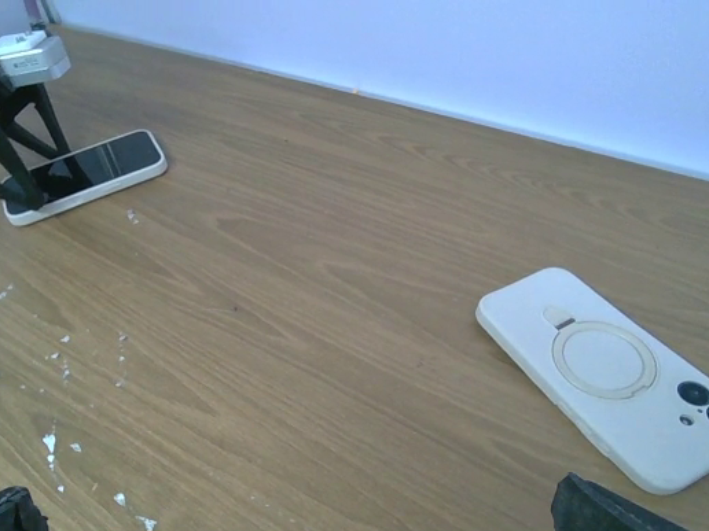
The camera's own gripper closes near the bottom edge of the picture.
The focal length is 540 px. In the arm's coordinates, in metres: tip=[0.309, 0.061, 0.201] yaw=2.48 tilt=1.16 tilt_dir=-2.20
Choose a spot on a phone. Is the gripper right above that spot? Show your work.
Phone: pixel (639, 401)
Going straight down, the gripper lands: below the image
Offset right in the image ≈ 0.173 m
Offset up in the image ≈ 0.122 m
Image right, in the arm's axes = (cos(yaw), sin(yaw)) = (cos(2.48), sin(2.48)) = (-0.789, 0.614)
Image up, in the arm's axes = (-sin(yaw), cos(yaw)) = (-0.614, -0.789)
Move = offset right × image right + offset up × image up = 0.173 × (-0.789, 0.614) + 0.122 × (-0.614, -0.789) = (-0.211, 0.010) m
Goal = tip + move = (0.309, 0.061) + (-0.211, 0.010) = (0.098, 0.071) m
Length of the move = √((-0.211)² + 0.010²) = 0.211 m
Lined up (within 0.02 m)? 0.211 ≥ 0.02, so no
